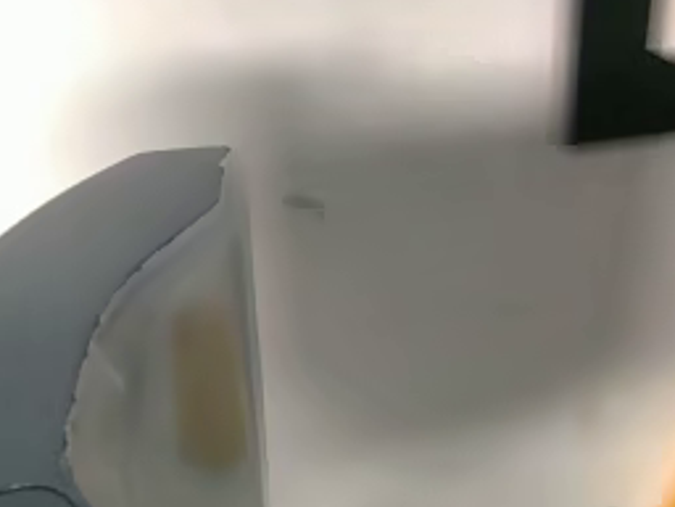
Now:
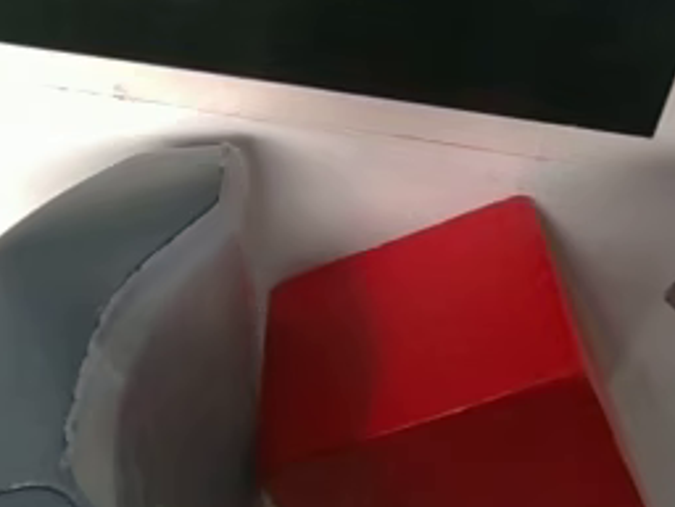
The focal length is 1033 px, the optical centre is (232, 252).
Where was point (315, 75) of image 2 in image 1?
out of view
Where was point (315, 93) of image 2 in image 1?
out of view
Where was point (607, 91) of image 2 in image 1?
out of view
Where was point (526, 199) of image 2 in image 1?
out of view
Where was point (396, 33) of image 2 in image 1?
out of view
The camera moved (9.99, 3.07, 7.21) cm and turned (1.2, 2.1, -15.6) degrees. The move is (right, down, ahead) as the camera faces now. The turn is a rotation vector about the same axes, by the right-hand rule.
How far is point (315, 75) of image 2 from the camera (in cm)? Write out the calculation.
Same point in image 1: out of view, so can't triangulate
Depth ≈ 13.6 cm
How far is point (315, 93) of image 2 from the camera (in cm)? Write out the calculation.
Same point in image 1: out of view, so can't triangulate
Depth ≈ 13.8 cm
